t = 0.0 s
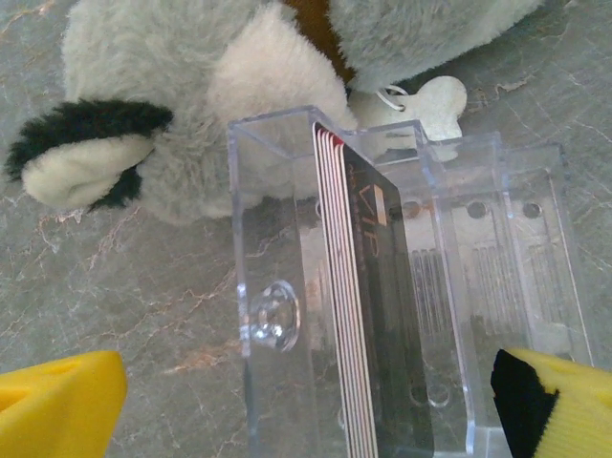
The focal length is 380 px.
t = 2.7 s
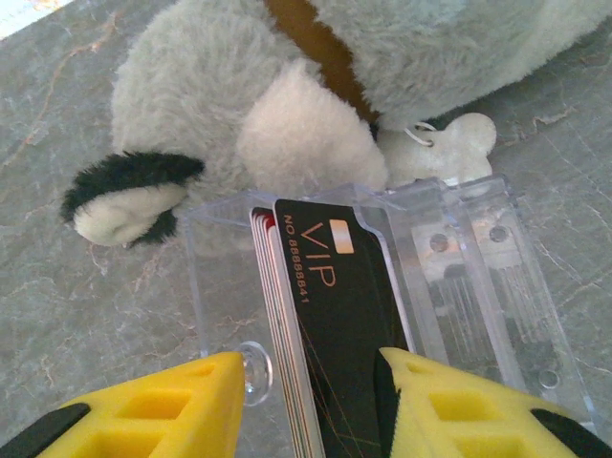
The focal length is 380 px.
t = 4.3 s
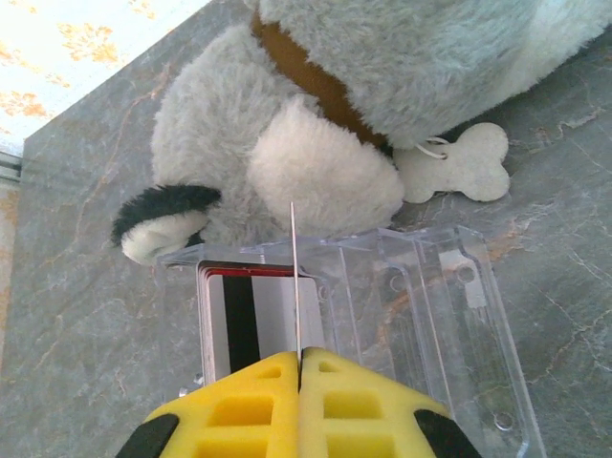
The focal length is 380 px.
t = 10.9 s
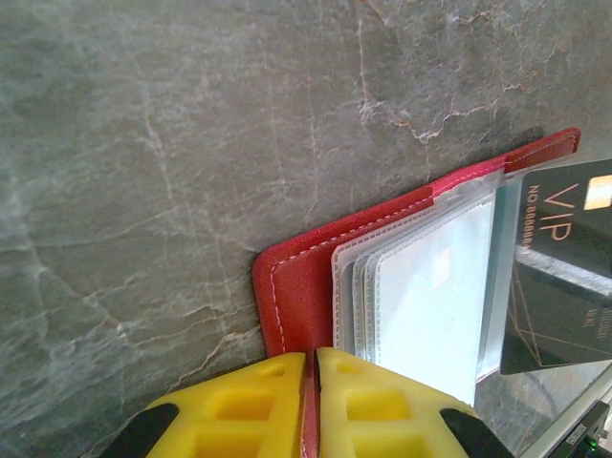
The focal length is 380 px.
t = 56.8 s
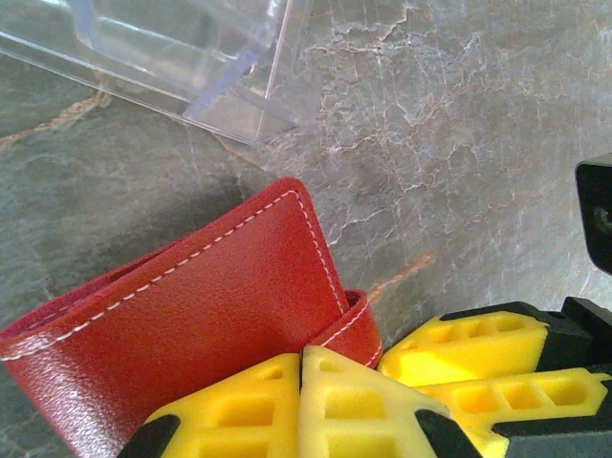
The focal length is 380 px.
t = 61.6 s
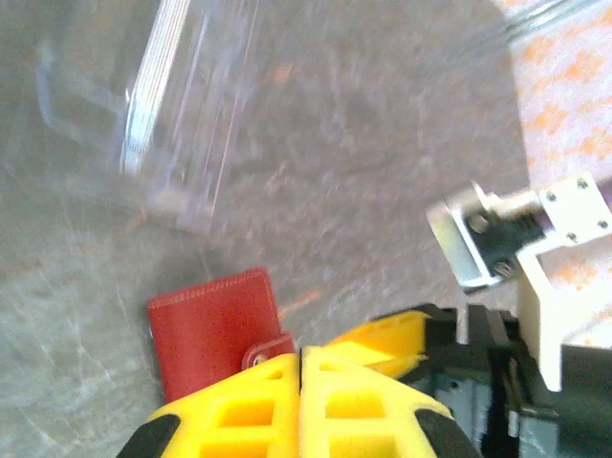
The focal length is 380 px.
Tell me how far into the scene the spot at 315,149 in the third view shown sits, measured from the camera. Around 5.3 in.
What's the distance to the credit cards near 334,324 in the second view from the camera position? Around 3.9 in.
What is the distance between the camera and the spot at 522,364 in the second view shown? Around 6.1 in.
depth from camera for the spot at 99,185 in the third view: Around 14.4 in.
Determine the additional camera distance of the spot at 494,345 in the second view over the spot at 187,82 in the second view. Around 1.8 in.
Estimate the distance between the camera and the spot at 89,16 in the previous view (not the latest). Around 3.1 in.
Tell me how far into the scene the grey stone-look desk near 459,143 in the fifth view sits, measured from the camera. Around 6.5 in.
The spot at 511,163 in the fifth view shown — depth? Around 7.7 in.
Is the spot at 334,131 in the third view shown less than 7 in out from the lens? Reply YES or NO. YES.
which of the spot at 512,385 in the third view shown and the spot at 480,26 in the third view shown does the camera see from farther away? The spot at 512,385 in the third view shown.
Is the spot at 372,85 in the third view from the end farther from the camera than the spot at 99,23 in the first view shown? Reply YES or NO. NO.
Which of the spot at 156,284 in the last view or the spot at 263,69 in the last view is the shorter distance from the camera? The spot at 156,284 in the last view.
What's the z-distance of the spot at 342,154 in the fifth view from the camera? Around 4.9 in.
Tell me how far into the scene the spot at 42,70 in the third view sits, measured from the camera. Around 14.9 in.
